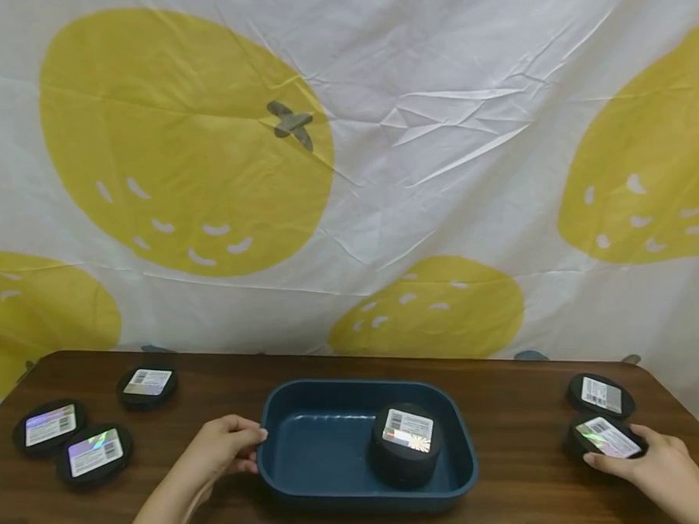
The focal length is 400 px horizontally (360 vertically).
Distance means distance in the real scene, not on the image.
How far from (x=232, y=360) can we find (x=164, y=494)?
0.323 metres

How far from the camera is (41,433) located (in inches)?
18.54

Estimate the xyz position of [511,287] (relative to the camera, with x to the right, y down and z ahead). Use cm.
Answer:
(23.1, 4.1, 59.0)

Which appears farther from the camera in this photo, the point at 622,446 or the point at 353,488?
the point at 622,446

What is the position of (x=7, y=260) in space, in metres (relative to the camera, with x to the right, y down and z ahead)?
(-0.430, -0.003, 0.469)

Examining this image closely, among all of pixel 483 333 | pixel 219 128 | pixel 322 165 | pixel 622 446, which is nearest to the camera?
pixel 219 128

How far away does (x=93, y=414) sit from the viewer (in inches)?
19.78

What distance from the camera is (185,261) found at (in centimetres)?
50.0

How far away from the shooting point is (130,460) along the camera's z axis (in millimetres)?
465

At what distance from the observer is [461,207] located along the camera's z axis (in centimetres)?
49.3

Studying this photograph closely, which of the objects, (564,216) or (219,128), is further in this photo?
(564,216)

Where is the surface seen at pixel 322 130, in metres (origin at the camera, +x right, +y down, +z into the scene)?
(-0.028, -0.152, 0.413)

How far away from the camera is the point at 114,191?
1.449ft

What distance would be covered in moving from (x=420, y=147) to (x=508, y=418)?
0.433 meters

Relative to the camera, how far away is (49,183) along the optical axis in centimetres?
44.3

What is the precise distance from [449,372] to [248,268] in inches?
14.99

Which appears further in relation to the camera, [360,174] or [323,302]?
[323,302]

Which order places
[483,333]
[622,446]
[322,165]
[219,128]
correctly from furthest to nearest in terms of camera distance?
[483,333], [622,446], [322,165], [219,128]

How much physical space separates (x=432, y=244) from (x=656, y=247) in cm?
30.9

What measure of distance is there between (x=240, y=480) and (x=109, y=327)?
0.323m

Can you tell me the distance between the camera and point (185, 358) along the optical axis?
0.648m

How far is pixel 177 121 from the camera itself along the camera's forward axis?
0.382 m

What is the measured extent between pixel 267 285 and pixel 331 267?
91 mm
